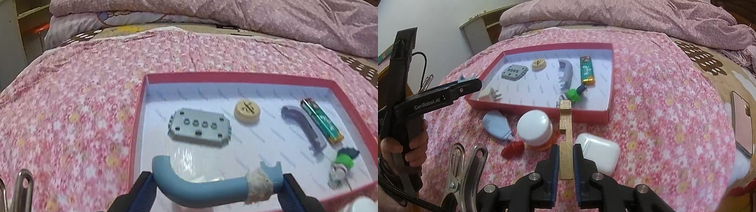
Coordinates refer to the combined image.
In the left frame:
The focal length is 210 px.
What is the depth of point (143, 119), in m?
0.23
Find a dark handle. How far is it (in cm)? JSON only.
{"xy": [305, 127], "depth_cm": 24.9}
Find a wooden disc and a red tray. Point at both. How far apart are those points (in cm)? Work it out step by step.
Wooden disc: at (247, 111), depth ≈ 24.4 cm
Red tray: at (351, 111), depth ≈ 25.9 cm
Gap across the image ≈ 15.8 cm
Depth gap = 25.9 - 24.4 = 1.5 cm
Straight-line distance = √(gap across the image² + depth gap²) = √(15.8² + 1.5²) = 15.9 cm
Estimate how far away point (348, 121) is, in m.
0.26
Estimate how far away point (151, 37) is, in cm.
44.5
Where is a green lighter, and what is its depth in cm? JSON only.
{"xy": [322, 121], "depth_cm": 25.3}
